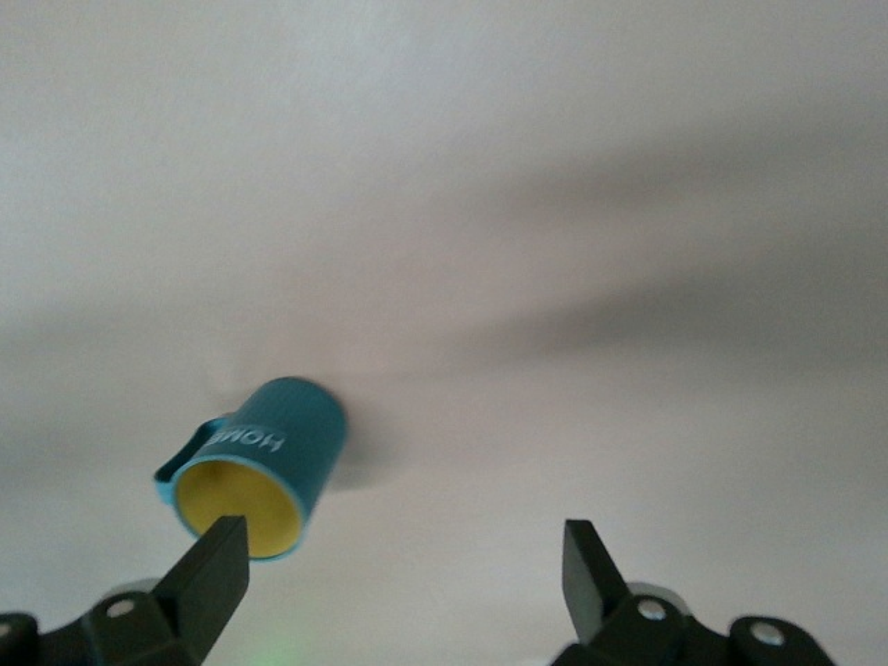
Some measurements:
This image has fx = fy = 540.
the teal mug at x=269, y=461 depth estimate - 290 mm
